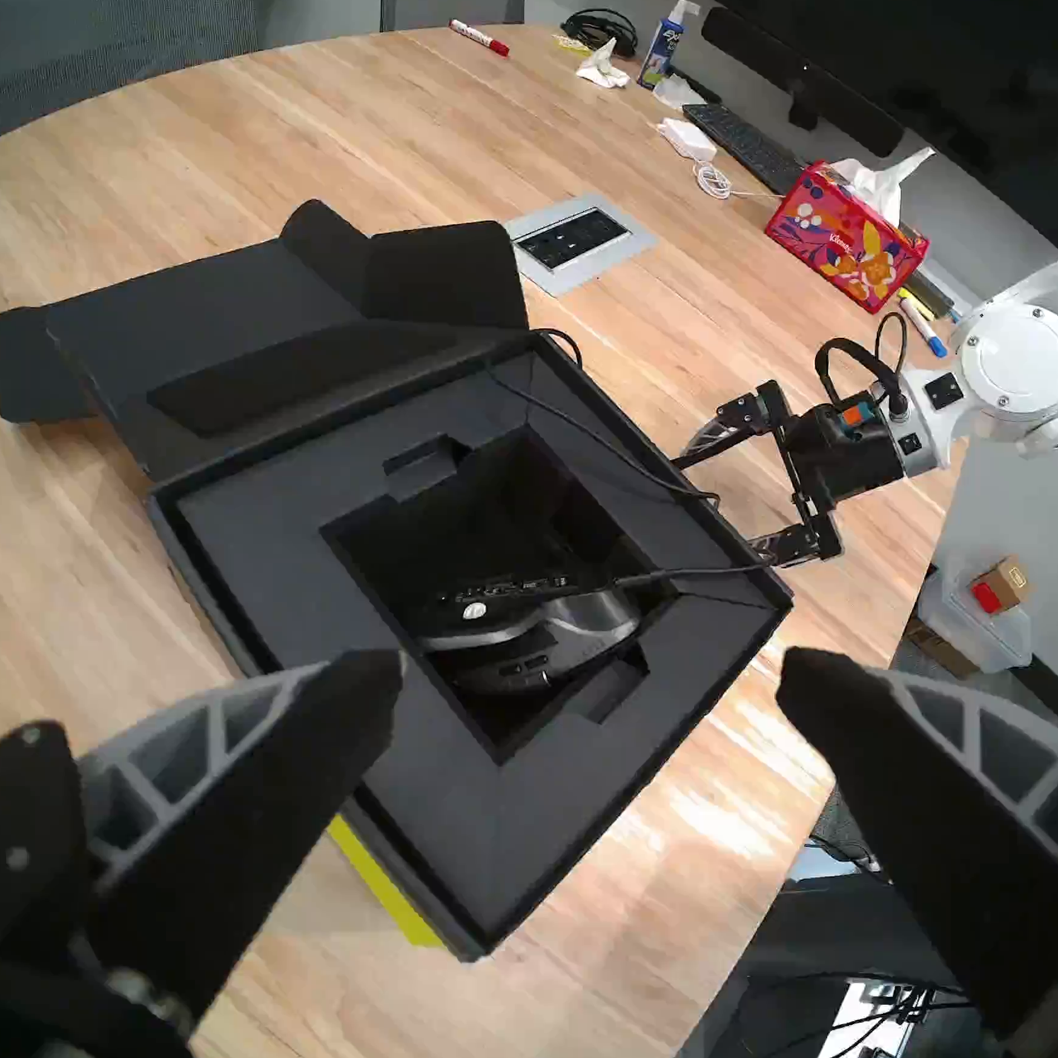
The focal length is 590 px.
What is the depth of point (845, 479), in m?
0.421
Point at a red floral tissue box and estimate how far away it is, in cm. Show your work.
Pixel: (825, 223)
Edge pixels: (789, 193), (905, 280)
Size in the image = sqrt((905 - 789)**2 + (280 - 193)**2) = 145 px
Real size ~ 22.4 cm
Depth = focal length * real size / size in the image = 590 * 22.4 / 145 = 91.1 cm
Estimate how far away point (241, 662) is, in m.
0.193
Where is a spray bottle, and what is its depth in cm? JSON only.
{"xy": [658, 60], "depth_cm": 111.0}
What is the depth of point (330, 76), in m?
0.733
